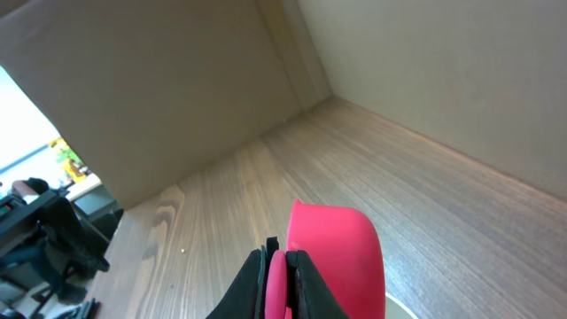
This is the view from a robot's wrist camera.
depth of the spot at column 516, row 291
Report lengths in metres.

0.283 m

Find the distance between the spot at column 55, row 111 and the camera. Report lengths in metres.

0.797 m

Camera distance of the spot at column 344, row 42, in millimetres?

659 mm

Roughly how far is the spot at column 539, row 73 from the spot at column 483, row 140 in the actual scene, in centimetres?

13.9 cm

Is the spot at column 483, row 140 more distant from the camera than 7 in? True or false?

true

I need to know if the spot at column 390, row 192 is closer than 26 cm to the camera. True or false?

false

